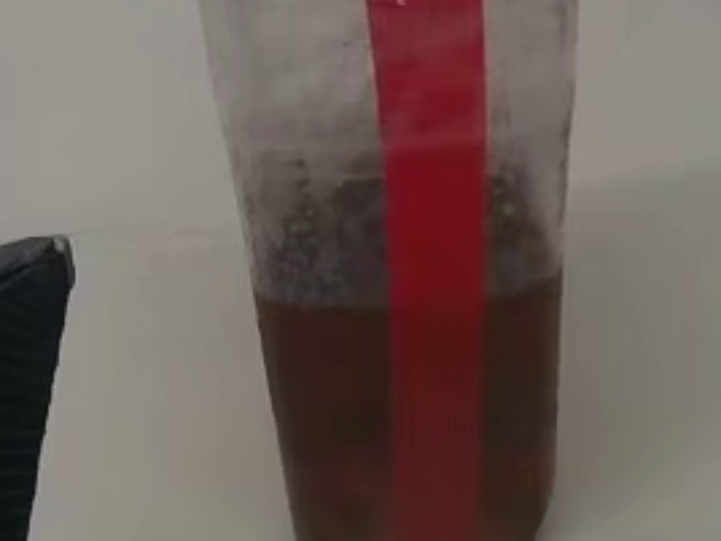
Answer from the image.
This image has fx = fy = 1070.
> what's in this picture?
a clear container partly filled with something dark brown, with a red strip down its front, stands against a plain pale background, with a black ridged piece at the left edge.
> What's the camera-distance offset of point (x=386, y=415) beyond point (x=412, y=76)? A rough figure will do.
About 3 centimeters
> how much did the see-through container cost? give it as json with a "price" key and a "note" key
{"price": null, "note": "can't tell the price from the photo"}
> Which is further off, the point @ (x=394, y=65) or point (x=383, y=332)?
Point (x=383, y=332)
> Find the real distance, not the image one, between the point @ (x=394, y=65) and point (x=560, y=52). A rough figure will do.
About 2 centimeters
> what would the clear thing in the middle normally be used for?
it's normally used for holding and storing something inside it.
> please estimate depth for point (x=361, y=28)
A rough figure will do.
About 12 centimeters
